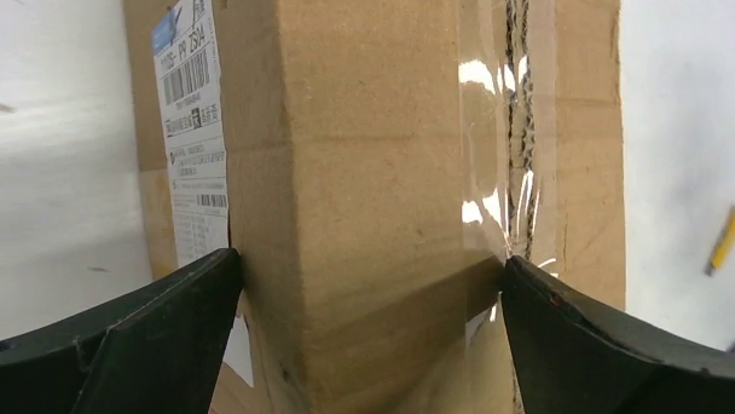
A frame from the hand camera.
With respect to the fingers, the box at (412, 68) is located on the right.
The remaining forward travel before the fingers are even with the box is 21 millimetres.
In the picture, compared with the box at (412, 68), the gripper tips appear lower.
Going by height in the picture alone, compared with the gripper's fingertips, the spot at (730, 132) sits higher.
